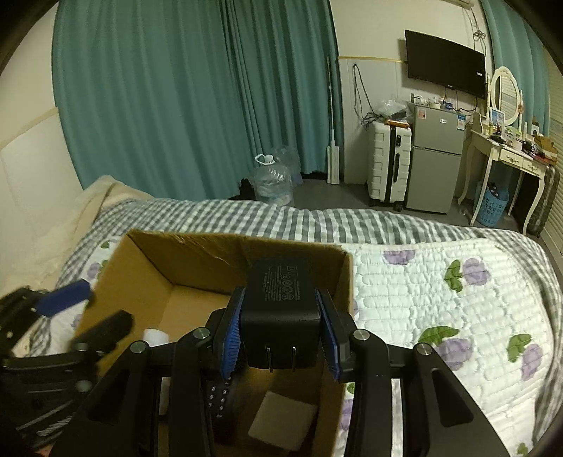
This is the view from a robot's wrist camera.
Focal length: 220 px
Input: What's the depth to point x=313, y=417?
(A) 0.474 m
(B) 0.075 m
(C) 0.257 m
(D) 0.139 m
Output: (D)
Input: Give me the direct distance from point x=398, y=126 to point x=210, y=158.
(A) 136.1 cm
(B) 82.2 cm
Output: (A)
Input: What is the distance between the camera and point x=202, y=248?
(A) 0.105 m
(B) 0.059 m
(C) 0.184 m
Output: (C)
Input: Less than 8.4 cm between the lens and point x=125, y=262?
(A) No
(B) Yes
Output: (A)
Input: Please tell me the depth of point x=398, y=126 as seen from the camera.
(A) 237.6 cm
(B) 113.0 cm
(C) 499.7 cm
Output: (B)
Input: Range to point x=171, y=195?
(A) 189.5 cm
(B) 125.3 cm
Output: (B)
